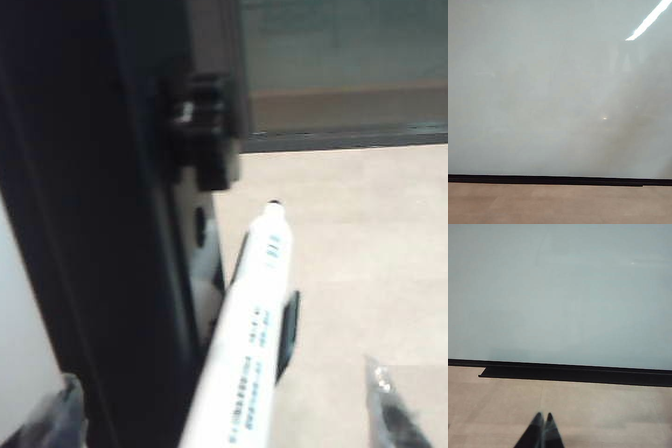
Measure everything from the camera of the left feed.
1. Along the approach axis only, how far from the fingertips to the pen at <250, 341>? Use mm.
I'd say 16 millimeters.
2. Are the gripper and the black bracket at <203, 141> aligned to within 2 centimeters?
nope
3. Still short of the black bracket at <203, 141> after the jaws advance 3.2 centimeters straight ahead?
nope
